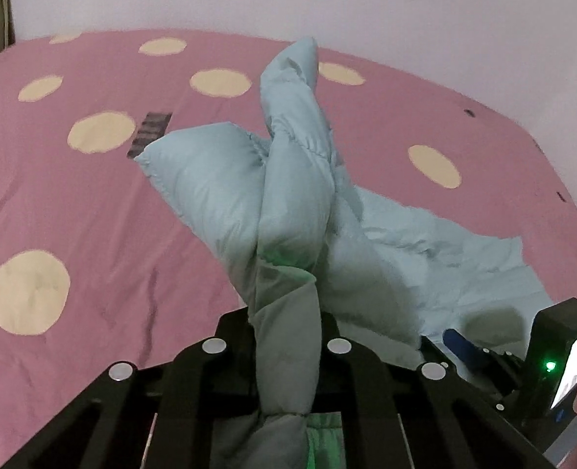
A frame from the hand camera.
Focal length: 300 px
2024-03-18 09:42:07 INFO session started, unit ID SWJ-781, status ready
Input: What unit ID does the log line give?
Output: SWJ-781
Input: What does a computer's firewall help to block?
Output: Unwanted network traffic
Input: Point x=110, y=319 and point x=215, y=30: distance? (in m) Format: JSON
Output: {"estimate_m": 0.735}
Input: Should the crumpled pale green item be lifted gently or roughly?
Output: Gently
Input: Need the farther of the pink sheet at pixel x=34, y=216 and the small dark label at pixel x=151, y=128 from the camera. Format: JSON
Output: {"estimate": "small dark label"}
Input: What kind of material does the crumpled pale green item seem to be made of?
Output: Fabric
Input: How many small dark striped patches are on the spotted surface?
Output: Just one
